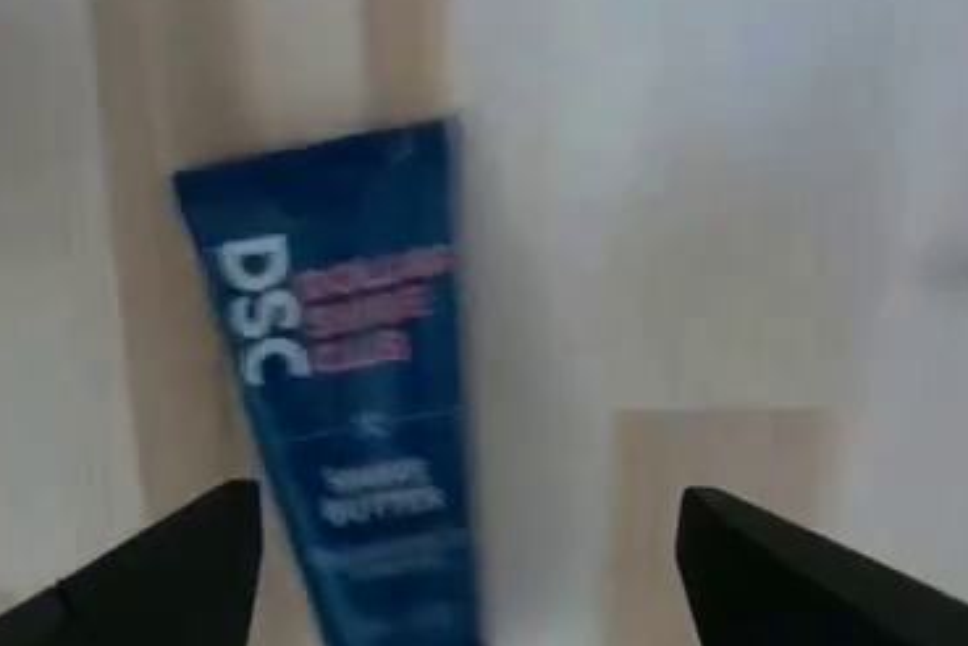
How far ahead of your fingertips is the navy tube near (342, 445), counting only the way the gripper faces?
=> Estimated 1.0 in.
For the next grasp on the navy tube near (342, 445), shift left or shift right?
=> The answer is left.
